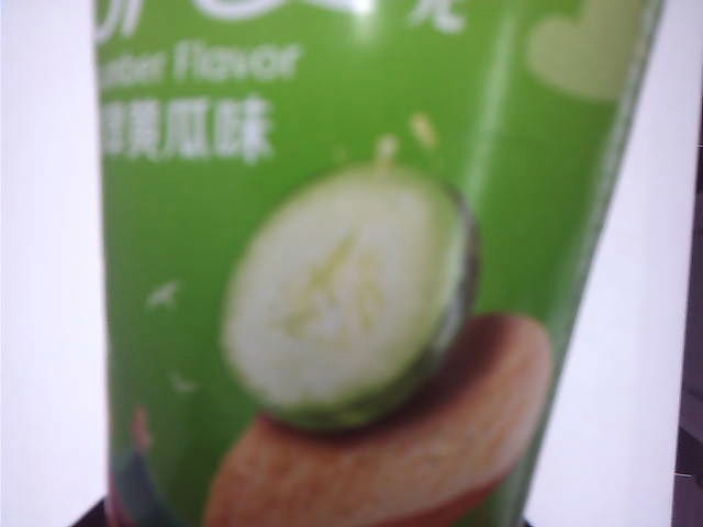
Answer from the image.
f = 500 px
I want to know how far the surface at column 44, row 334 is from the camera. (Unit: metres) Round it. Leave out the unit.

0.33

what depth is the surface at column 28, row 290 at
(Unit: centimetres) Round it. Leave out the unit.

33

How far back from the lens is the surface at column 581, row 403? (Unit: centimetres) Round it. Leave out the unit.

29

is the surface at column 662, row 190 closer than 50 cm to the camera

Yep.

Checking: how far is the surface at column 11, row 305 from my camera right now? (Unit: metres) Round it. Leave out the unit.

0.33

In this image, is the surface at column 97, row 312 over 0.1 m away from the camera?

Yep.

